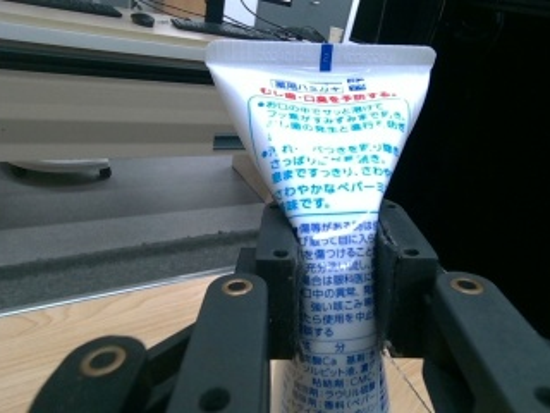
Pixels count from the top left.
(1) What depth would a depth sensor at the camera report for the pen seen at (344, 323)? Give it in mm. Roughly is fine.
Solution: No pen in this image
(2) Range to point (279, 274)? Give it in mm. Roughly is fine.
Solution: 78
